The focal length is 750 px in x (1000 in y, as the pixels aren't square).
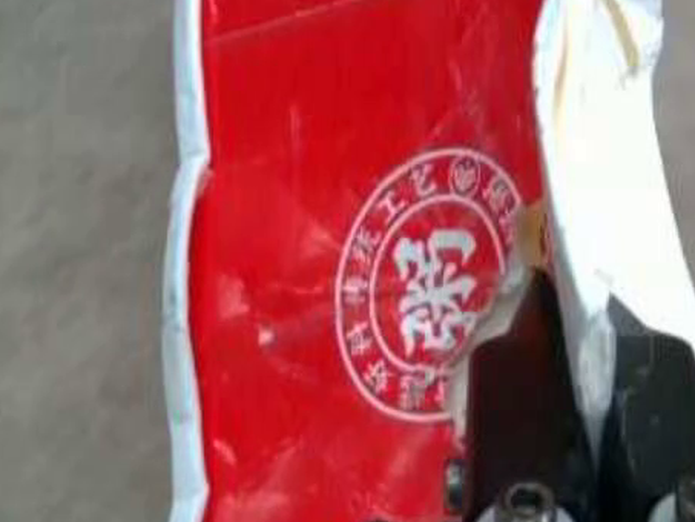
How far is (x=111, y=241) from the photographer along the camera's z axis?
0.378 metres

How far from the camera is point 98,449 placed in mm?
319

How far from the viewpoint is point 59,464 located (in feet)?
1.035

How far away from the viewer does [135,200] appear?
39.3cm

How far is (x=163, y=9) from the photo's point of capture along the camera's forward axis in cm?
47.3

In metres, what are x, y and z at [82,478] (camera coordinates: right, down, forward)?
(-0.100, 0.064, 0.312)

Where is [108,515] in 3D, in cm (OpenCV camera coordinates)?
(-8.9, 7.3, 30.5)

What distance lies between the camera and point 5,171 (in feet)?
1.303

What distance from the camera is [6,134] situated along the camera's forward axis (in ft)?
1.349

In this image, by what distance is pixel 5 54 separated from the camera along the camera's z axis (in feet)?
1.453

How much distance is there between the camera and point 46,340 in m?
0.347
